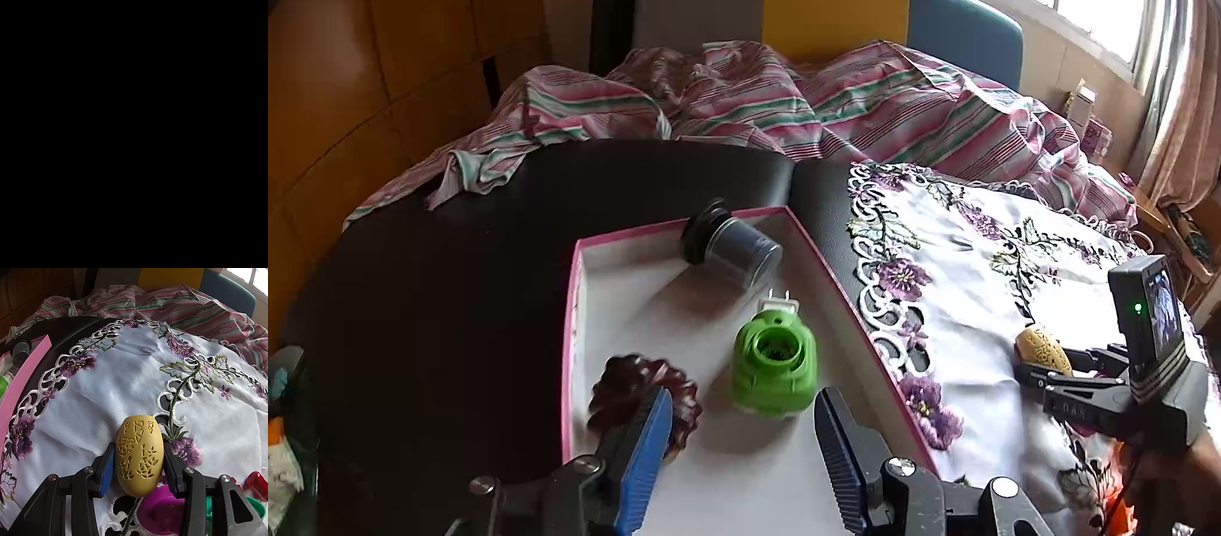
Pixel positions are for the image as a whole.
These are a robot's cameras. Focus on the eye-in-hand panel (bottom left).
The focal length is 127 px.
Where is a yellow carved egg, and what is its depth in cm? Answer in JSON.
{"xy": [139, 457], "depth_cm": 9.3}
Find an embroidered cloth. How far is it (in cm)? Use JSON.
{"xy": [120, 391], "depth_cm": 15.4}
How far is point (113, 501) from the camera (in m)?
0.09
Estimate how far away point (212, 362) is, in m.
0.21
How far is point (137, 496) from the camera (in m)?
0.09
